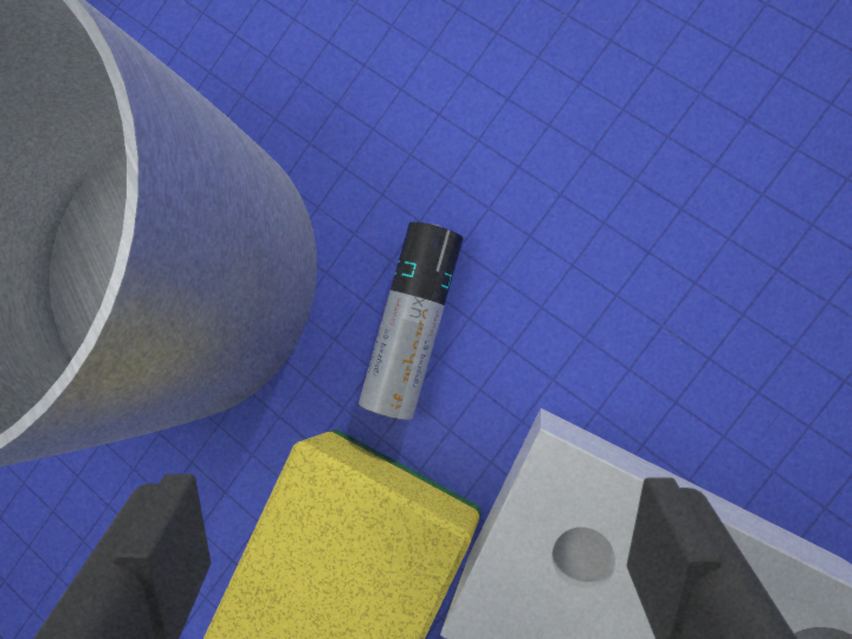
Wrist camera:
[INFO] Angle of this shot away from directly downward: 12 degrees
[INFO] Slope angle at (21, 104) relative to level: 88 degrees
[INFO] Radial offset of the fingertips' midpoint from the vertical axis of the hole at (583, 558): 3.9cm
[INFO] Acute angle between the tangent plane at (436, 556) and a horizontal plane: 0 degrees
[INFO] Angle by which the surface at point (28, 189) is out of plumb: 3 degrees
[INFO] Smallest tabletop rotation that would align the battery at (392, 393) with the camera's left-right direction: 74 degrees
